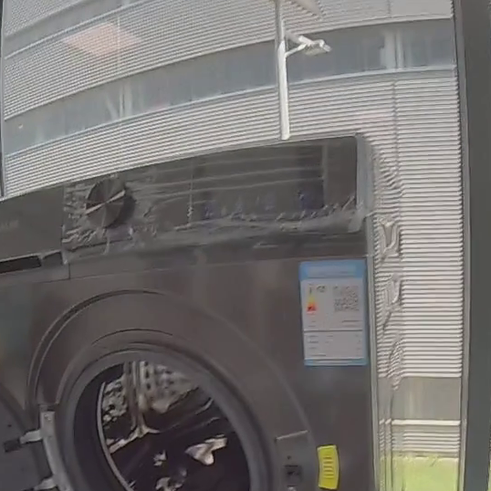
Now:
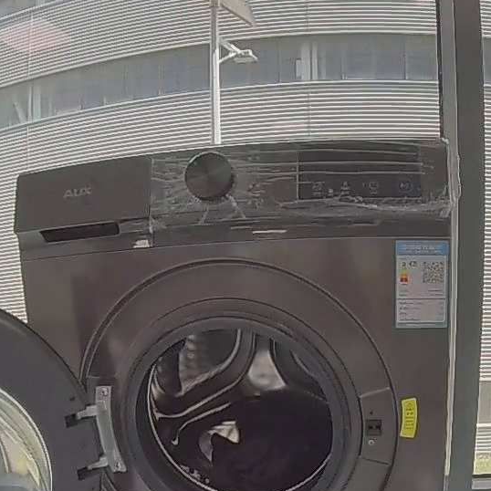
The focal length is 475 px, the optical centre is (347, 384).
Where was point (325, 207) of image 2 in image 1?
[219, 229]
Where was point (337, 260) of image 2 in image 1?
[241, 288]
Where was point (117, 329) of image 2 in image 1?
[51, 357]
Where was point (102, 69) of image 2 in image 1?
[115, 81]
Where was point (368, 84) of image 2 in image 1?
[375, 73]
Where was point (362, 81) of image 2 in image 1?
[369, 71]
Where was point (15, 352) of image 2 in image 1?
out of view
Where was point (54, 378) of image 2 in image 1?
out of view
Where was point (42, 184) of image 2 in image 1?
out of view
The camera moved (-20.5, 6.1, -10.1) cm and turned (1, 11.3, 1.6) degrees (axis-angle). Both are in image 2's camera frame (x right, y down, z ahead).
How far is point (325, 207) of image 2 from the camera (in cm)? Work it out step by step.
Same point in image 1: (219, 229)
Lens distortion: too large to triangulate
Depth ≈ 54.6 cm
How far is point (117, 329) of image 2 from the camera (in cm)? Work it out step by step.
Same point in image 1: (51, 357)
Lens distortion: too large to triangulate
Depth ≈ 59.9 cm
